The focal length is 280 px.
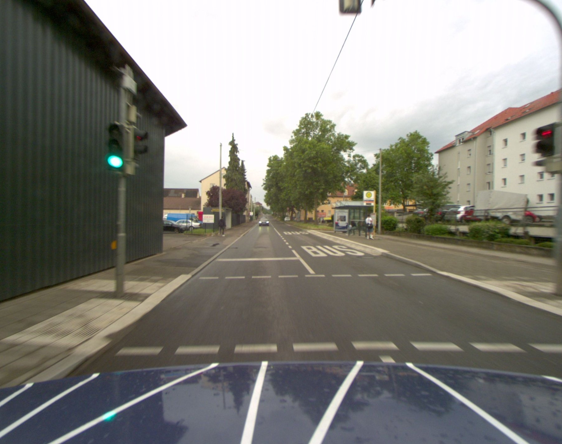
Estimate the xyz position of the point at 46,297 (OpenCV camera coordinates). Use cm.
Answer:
(-460, 148, 527)

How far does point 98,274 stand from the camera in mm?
6972

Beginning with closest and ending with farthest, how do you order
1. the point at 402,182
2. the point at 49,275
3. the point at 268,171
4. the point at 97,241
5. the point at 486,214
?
1. the point at 49,275
2. the point at 97,241
3. the point at 486,214
4. the point at 402,182
5. the point at 268,171

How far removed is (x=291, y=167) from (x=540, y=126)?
1173 inches

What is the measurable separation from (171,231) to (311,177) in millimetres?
16889

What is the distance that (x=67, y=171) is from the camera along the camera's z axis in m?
5.81

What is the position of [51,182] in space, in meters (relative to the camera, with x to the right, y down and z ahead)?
(-4.57, -0.79, 5.34)

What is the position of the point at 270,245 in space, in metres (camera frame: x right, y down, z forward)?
(-0.72, 1.40, 17.19)

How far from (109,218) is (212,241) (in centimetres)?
1212

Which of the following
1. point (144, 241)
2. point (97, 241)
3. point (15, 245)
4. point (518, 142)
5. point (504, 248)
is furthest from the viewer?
point (518, 142)

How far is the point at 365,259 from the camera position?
11058 millimetres

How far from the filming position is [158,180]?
10943mm

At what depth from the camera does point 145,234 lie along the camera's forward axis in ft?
31.9

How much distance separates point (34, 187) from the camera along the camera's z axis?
4870mm

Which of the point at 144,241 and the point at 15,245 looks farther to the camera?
the point at 144,241

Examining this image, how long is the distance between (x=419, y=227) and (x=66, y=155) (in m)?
23.8

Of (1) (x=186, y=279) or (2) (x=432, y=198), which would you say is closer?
(1) (x=186, y=279)

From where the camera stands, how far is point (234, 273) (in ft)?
28.6

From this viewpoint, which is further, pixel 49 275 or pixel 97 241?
pixel 97 241

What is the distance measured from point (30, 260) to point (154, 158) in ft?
20.7

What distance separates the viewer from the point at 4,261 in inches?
172

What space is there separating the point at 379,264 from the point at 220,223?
51.9 ft

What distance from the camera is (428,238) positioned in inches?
810
